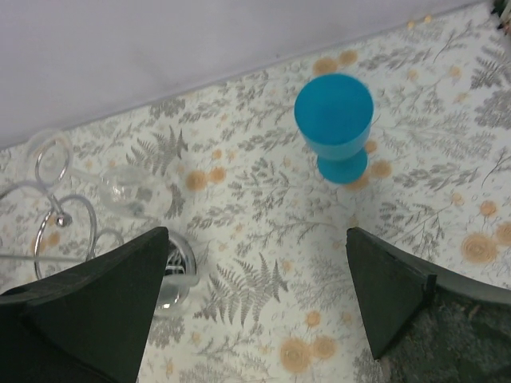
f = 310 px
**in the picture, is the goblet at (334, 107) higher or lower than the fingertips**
Higher

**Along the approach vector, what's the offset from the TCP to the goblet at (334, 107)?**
Roughly 21.7 cm

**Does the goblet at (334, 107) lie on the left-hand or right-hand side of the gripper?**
Right

